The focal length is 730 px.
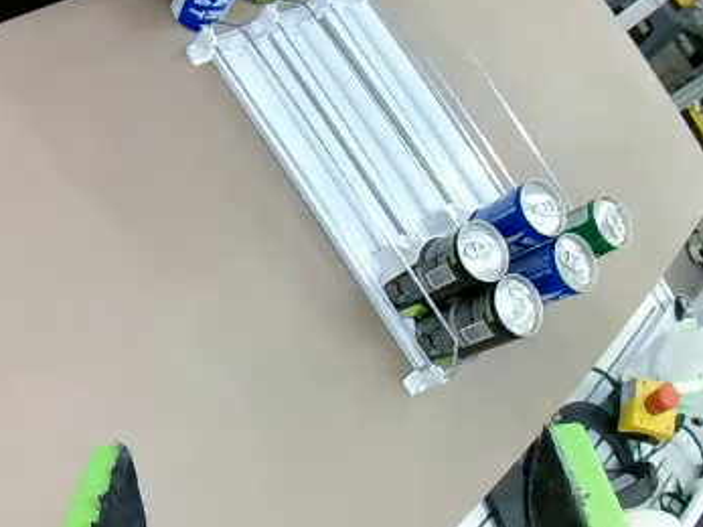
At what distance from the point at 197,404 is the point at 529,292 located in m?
0.281

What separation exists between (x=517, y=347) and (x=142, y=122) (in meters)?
0.428

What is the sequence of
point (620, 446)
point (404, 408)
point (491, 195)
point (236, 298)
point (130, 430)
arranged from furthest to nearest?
point (620, 446), point (491, 195), point (404, 408), point (236, 298), point (130, 430)

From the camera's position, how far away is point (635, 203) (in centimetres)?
92.6

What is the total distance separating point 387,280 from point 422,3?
36.7 centimetres

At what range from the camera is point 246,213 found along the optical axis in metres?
0.627

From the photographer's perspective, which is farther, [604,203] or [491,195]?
[491,195]

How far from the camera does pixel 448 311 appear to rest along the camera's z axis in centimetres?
61.2

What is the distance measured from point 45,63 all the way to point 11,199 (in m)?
0.130

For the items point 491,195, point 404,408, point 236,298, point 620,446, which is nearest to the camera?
point 236,298

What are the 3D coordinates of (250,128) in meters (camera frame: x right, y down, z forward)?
(-0.091, -0.122, 0.655)

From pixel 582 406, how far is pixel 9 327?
747 millimetres

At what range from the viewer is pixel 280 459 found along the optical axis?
0.577m

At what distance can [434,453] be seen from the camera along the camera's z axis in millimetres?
652

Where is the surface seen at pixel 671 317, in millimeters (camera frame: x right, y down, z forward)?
(524, 89, 1123)

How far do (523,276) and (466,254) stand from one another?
89 millimetres

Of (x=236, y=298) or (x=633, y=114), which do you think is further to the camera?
(x=633, y=114)

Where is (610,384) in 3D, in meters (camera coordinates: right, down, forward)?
(0.377, 0.174, 1.012)

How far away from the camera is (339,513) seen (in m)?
0.588

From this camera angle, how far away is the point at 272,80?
674 mm

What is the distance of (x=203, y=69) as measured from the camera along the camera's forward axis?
0.650 metres

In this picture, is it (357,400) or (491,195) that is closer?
(357,400)

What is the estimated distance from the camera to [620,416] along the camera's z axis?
955 mm
